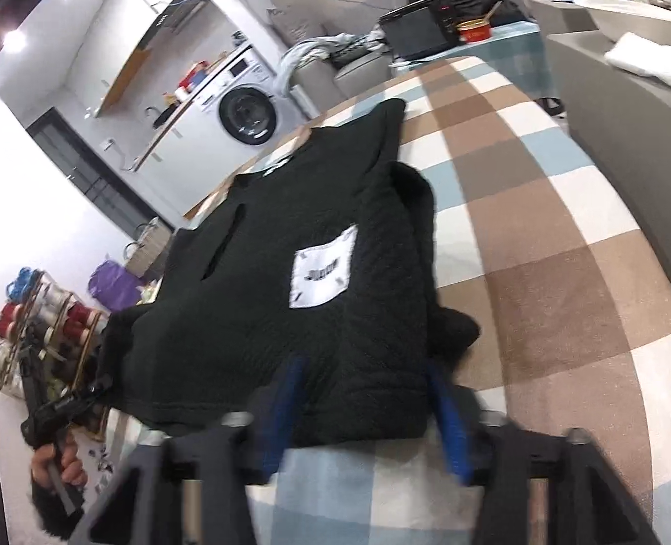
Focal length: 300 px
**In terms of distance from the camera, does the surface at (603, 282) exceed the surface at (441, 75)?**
No.

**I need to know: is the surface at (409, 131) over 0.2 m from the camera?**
Yes.

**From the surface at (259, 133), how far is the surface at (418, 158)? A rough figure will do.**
Approximately 2.32 m.

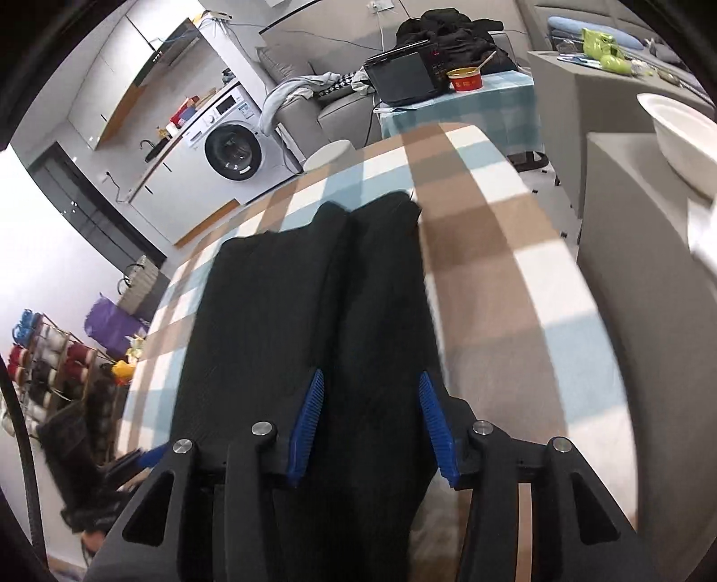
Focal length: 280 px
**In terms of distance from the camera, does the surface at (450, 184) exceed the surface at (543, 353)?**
Yes.

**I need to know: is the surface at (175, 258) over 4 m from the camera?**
No.

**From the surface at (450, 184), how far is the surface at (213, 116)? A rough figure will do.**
Approximately 2.35 m.

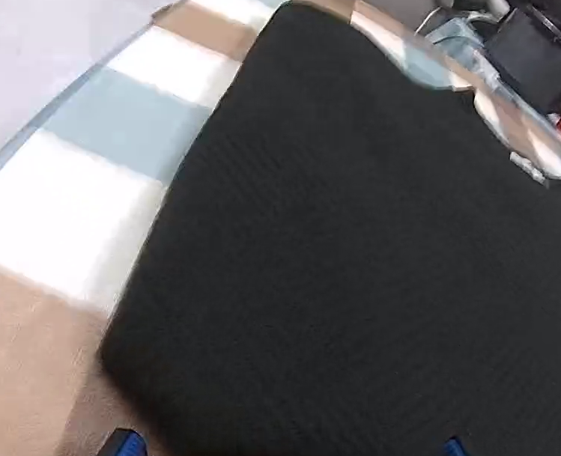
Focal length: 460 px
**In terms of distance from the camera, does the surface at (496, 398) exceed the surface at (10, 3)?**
No.

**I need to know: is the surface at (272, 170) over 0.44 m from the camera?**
No.

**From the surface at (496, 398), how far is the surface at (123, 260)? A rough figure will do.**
Approximately 0.15 m.

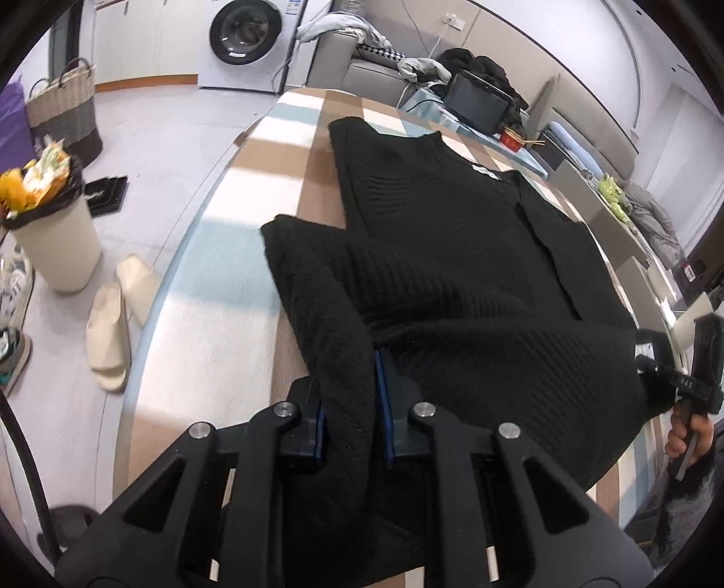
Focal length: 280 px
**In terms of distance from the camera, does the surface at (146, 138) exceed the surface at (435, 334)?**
Yes.

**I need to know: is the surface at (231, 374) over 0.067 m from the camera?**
Yes.

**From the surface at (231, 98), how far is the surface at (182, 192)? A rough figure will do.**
Approximately 1.13 m.

